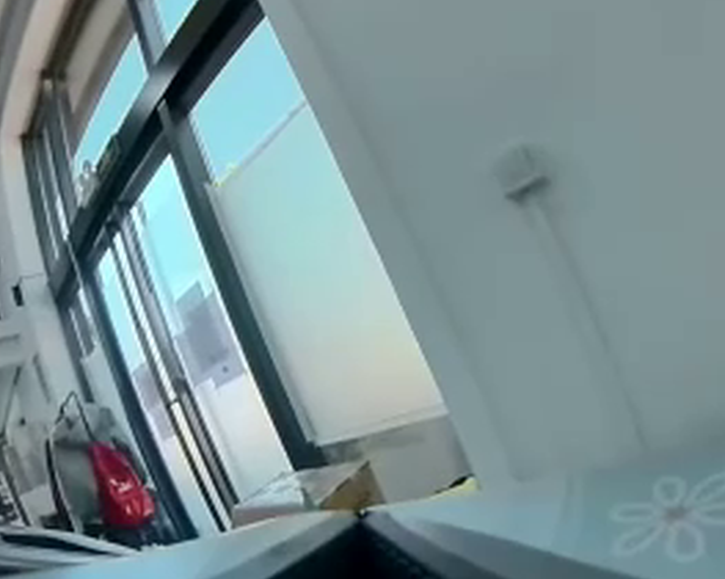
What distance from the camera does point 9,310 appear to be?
11.286 feet

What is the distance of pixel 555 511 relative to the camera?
46.7 cm

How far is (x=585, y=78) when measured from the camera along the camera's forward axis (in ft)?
2.216

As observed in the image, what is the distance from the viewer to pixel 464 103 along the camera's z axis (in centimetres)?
81.8

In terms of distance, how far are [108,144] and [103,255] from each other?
0.792 metres

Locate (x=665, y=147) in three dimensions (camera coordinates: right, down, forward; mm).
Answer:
(527, -254, 614)

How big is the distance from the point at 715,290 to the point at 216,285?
1.753 metres

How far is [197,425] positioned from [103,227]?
55.67 inches

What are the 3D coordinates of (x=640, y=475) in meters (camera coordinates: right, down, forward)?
(0.354, 0.234, 0.439)

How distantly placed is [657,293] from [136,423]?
2958mm

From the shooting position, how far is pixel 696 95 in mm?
569

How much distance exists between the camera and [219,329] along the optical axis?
6.263 ft

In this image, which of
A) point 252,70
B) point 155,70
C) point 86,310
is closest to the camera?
point 252,70

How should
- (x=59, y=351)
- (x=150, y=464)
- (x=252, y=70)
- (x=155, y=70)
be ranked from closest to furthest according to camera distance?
(x=252, y=70) < (x=155, y=70) < (x=150, y=464) < (x=59, y=351)

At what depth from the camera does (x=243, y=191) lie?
1710 mm

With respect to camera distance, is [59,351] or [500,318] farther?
[59,351]

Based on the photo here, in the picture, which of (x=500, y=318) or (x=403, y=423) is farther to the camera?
(x=403, y=423)

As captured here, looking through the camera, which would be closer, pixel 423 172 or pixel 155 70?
pixel 423 172

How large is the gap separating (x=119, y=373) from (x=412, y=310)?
250.7cm

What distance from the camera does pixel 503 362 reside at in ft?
2.762

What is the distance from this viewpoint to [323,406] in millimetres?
1630

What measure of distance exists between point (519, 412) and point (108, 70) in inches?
128.04

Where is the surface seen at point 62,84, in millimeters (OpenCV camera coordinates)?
(-2633, -1828, 3034)
